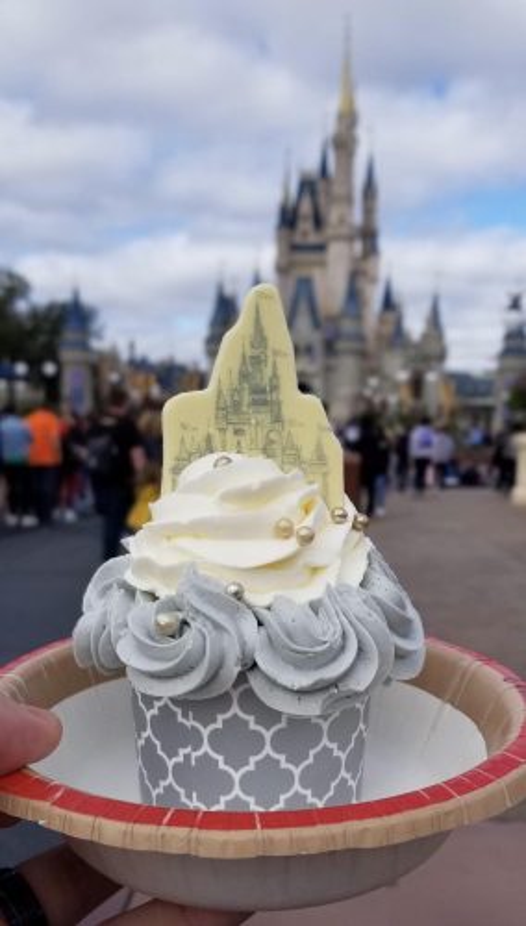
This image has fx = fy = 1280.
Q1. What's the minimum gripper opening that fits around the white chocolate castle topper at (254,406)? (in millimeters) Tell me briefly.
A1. Around 42 mm, I'd say.

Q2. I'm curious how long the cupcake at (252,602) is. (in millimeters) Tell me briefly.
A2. Around 134 mm long.

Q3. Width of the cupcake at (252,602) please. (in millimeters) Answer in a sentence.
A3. It measures about 84 mm.

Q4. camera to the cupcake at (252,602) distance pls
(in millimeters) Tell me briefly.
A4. Estimated at 325 mm.

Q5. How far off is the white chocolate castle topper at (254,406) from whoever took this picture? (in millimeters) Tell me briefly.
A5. About 370 mm from the camera.

